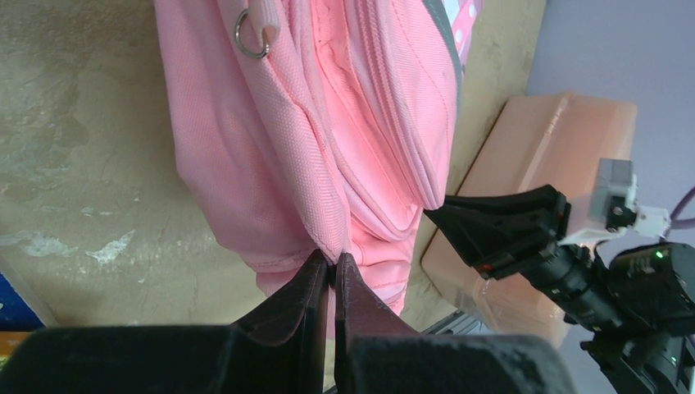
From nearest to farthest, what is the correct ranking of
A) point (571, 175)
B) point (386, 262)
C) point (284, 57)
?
point (284, 57) < point (386, 262) < point (571, 175)

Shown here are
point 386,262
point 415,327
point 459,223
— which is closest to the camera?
point 386,262

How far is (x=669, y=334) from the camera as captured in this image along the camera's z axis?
30.8 centimetres

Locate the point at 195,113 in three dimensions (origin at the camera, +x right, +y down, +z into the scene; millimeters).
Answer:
(-60, -33, 135)

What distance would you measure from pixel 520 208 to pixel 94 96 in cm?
35.3

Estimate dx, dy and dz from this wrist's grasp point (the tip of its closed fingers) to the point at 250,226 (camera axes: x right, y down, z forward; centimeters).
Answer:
(-3.5, -1.3, 0.0)

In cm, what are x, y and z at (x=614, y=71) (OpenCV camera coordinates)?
(54.5, -26.5, 72.7)

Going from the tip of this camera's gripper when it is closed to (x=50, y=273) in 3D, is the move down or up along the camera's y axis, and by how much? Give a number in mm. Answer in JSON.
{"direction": "down", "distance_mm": 24}

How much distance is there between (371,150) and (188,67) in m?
0.08

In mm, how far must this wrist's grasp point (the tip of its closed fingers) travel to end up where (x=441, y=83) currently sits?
90

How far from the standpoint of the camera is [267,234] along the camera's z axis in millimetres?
148

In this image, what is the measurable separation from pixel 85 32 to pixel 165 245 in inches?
5.97

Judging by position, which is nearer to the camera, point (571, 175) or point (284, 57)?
point (284, 57)

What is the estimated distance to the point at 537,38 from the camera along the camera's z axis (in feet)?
2.49

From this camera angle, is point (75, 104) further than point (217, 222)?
Yes

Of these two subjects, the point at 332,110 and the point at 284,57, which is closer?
the point at 284,57

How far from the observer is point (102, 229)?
9.48 inches

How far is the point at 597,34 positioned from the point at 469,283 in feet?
2.06

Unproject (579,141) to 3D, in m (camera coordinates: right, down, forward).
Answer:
(0.373, -0.093, 0.574)

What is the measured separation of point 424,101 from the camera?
153 mm

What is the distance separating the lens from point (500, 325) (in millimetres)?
574

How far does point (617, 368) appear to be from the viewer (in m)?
0.33

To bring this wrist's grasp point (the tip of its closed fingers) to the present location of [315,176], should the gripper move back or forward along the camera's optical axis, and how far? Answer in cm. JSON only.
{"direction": "back", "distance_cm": 2.3}

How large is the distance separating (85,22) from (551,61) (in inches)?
34.77

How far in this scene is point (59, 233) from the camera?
224 millimetres

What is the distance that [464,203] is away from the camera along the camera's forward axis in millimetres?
368
